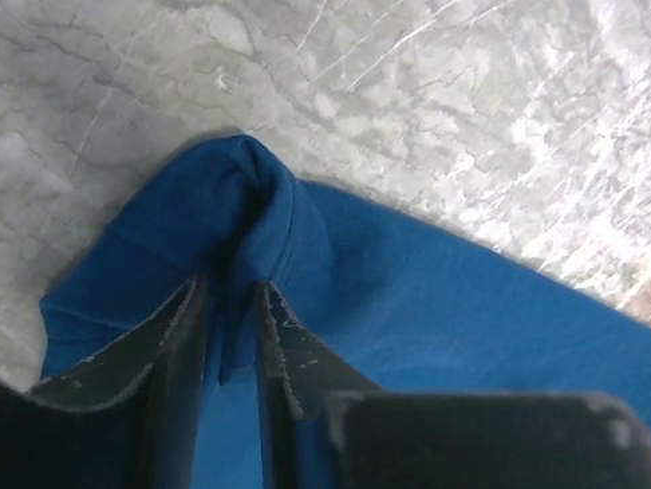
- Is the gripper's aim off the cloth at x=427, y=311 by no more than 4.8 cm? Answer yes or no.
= no
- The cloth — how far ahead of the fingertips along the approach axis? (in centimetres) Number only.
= 3.6
